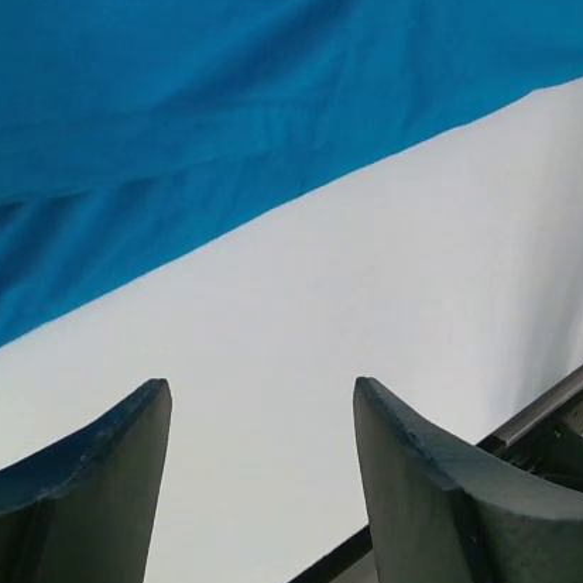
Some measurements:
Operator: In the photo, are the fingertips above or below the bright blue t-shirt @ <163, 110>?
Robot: below
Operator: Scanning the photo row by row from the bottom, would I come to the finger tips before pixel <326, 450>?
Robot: no
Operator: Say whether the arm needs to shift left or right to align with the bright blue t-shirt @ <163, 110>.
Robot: left
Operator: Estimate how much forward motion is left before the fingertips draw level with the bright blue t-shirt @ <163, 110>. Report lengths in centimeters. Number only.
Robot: 9.3
